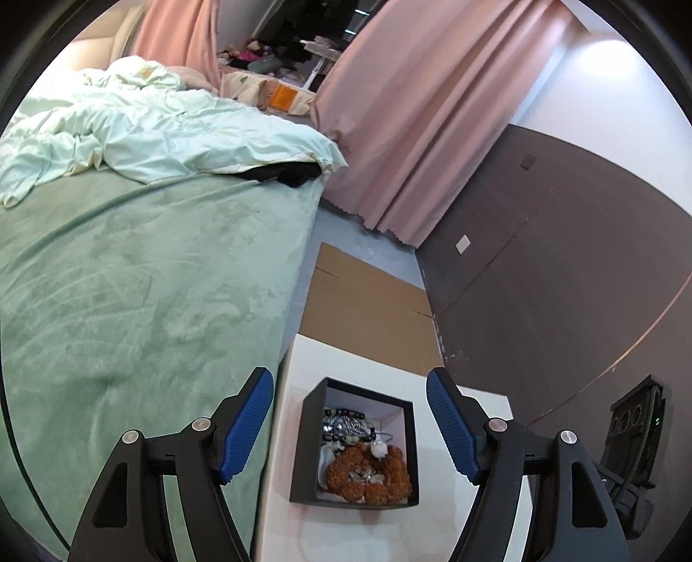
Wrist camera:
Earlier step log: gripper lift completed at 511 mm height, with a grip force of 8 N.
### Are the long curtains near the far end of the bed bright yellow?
No, the long curtains are pink.

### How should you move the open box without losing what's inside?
Keep it upright and level

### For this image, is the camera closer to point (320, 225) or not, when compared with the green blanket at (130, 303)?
No

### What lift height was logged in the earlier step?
511 mm

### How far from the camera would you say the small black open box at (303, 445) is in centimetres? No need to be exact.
Maybe 22 cm.

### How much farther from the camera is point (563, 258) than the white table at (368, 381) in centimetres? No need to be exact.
39 cm farther.

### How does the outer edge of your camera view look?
Dark and rounded at the corners

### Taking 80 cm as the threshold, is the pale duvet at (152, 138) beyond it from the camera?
No

